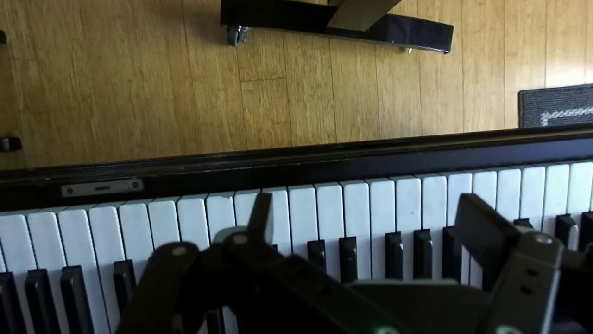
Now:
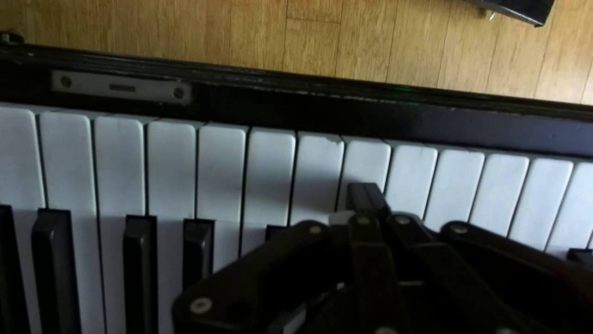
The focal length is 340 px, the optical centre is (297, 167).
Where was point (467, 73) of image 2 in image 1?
[402, 99]
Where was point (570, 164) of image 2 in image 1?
[366, 184]
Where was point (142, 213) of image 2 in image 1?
[123, 259]
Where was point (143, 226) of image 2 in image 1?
[124, 266]
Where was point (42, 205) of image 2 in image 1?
[64, 265]
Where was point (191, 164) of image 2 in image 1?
[147, 225]
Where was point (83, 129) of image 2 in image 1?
[83, 217]
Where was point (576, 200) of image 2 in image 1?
[378, 204]
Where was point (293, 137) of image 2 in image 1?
[202, 199]
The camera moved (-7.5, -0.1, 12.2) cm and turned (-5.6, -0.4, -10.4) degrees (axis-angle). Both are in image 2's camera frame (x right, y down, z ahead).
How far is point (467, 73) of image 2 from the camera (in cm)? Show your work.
In image 1: (402, 99)
Lens distortion: small
Without the rotation = (402, 99) rotated by (5.6, 0.4, 10.4) degrees = (421, 85)
Disparity in x = 421 - 467 = -46 px
Pixels from centre = 421 - 297 = 124 px
Depth = (focal length * move right - pixels from centre * move ahead) / disparity = (340 * (-7.5) - 124 * 12.2) / (-46) = (-2550 - 1512.8) / (-46) = -4062.8 / (-46) = 88.3 cm
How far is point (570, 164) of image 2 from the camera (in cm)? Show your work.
In image 1: (366, 184)
Lens distortion: small
Without the rotation = (366, 184) rotated by (5.6, 0.4, 10.4) degrees = (367, 163)
Disparity in x = 367 - 570 = -203 px
Pixels from centre = 367 - 297 = 70 px
Depth = (focal length * move right - pixels from centre * move ahead) / disparity = (340 * (-7.5) - 70 * 12.2) / (-203) = (-2550 - 854) / (-203) = -3404 / (-203) = 16.8 cm
